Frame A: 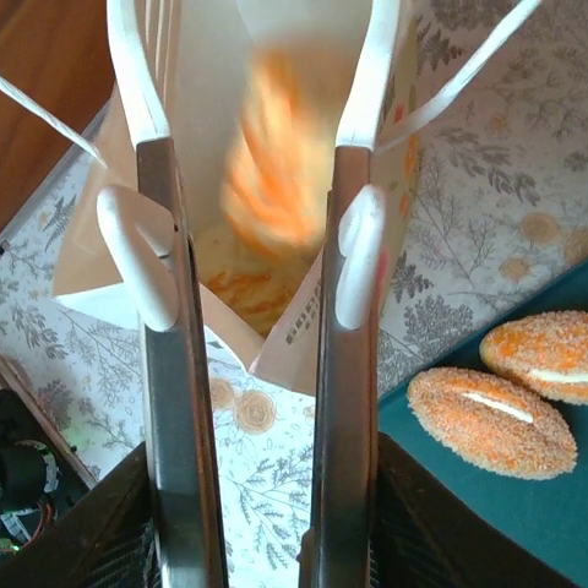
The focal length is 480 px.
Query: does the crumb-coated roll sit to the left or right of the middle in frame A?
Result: Right.
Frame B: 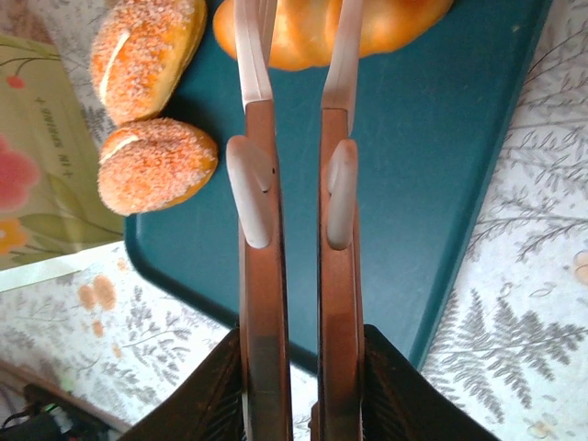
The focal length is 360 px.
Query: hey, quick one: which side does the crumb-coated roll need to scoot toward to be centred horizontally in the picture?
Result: Right.
